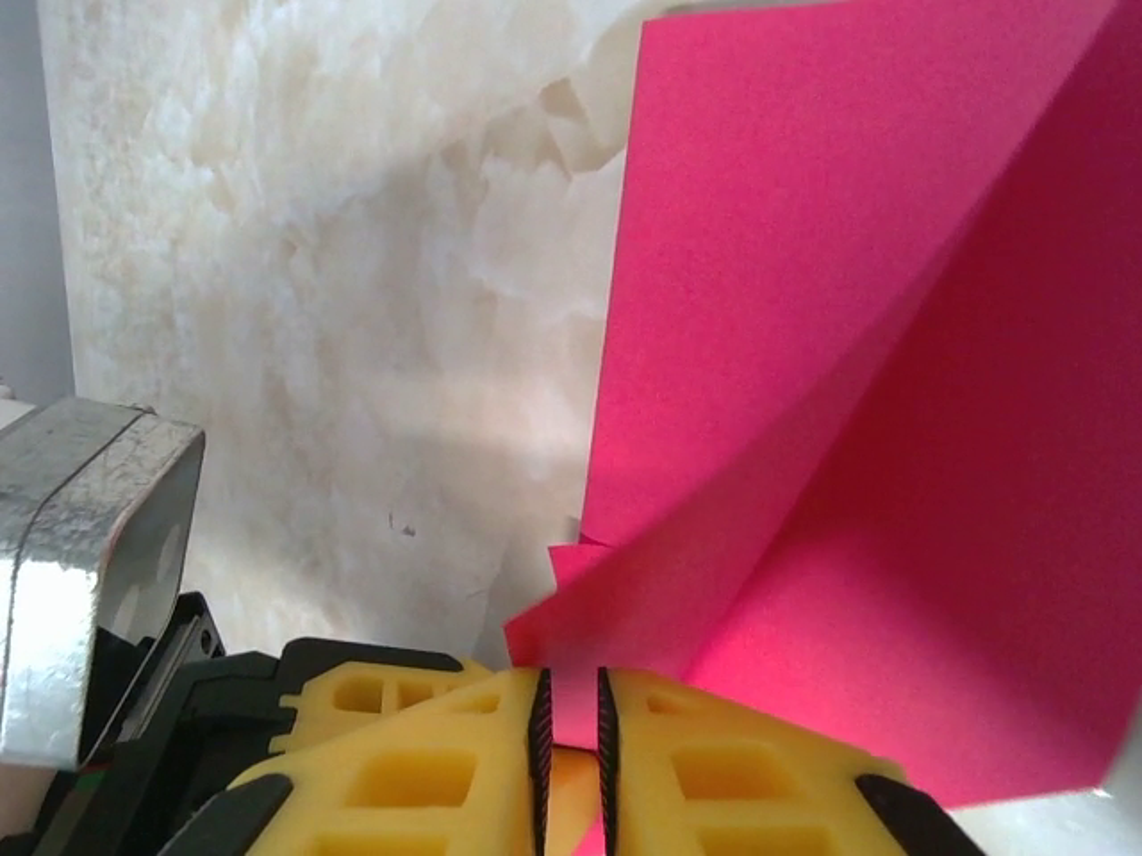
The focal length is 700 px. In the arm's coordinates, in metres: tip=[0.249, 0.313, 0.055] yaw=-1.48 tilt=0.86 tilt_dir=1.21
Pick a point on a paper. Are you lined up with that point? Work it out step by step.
Paper: at (823, 263)
Spot straight below the gripper: (753, 615)
Offset right in the picture ≈ 0.010 m
Offset up in the picture ≈ 0.059 m
Picture right, in the arm's axes = (cos(yaw), sin(yaw)) = (cos(-1.48), sin(-1.48)) = (0.091, -0.996)
Picture up, in the arm's axes = (-sin(yaw), cos(yaw)) = (0.996, 0.091)
Move = offset right × picture right + offset up × picture up = 0.010 × (0.091, -0.996) + 0.059 × (0.996, 0.091) = (0.060, -0.005) m
New position = tip + move = (0.249, 0.313) + (0.060, -0.005) = (0.309, 0.308) m
Length of the move = √(0.060² + (-0.005)²) = 0.060 m
Lined up (within 0.02 m)? 0.060 ≥ 0.02, so no
